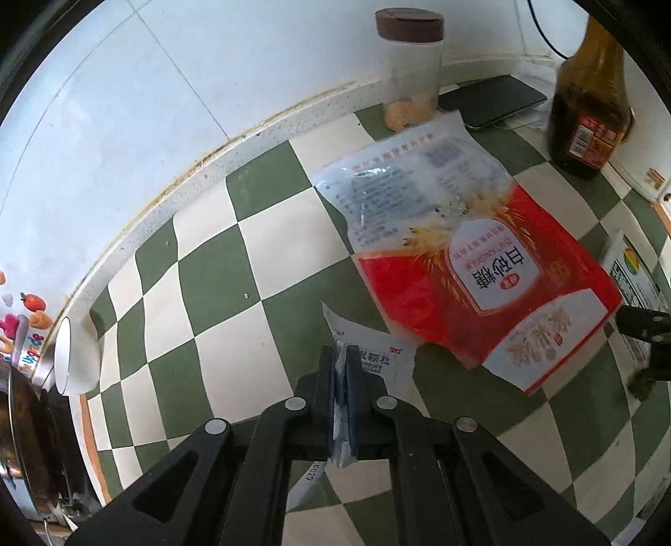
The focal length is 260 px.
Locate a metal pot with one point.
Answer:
(21, 420)

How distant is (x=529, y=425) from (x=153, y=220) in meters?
0.394

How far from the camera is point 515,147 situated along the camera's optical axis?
0.186 metres

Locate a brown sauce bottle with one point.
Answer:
[591, 109]

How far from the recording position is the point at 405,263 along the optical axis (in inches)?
6.41

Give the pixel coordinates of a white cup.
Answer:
[71,357]

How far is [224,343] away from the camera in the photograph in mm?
179

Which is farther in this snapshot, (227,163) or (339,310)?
(227,163)

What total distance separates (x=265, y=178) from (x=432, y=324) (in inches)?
7.69

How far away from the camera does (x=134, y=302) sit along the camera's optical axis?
0.222m

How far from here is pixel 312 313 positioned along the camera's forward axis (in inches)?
6.74

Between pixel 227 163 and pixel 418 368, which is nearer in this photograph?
pixel 418 368

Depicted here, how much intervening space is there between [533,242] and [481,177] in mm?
66

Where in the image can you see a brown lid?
(410, 27)

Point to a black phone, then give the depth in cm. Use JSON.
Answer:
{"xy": [495, 103], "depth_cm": 19.9}

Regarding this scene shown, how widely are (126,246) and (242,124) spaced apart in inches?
8.03

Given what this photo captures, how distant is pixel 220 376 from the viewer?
170 millimetres

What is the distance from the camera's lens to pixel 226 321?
0.605 feet

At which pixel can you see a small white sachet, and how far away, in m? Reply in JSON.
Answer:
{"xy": [378, 357], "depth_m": 0.143}

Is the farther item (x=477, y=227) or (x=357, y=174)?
(x=357, y=174)

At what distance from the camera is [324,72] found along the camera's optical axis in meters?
0.192

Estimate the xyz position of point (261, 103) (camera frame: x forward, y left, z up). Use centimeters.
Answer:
(20.0, 7.4, 17.5)

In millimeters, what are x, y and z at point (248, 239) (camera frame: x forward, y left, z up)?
(206, 74, 37)
